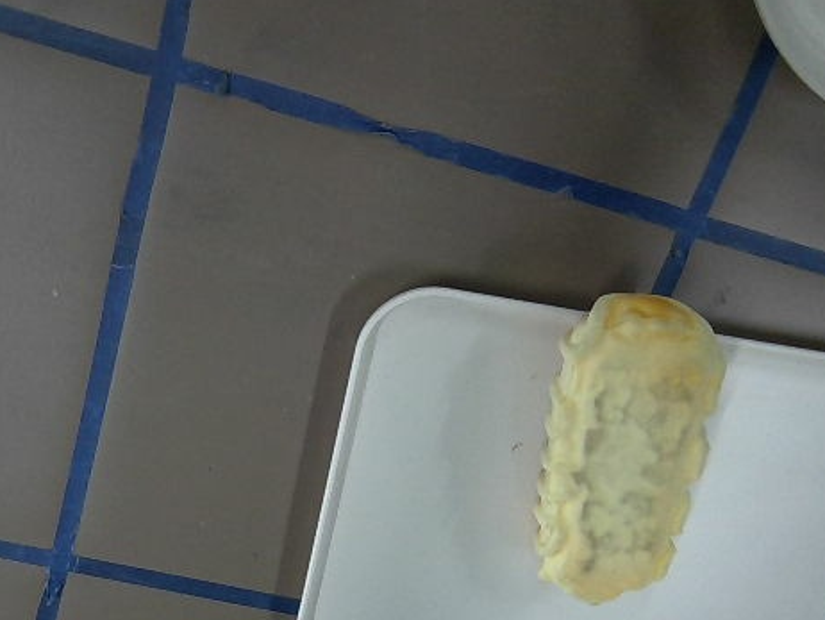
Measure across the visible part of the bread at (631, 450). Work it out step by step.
True size: about 6.7 cm
Edge pixels: (547, 432), (702, 466)
Size in pixels = sqrt((702 - 547)^2 + (466 - 432)^2) = 159 px
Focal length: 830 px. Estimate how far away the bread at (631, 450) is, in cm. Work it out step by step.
Distance = focal length * true size / size in pixels = 830 * 6.7 / 159 = 35.0 cm
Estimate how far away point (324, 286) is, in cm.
36.6
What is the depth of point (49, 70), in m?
0.327
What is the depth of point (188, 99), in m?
0.334
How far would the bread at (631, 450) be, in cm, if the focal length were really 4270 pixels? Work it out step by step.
Distance = focal length * true size / size in pixels = 4270 * 6.7 / 159 = 179.9 cm
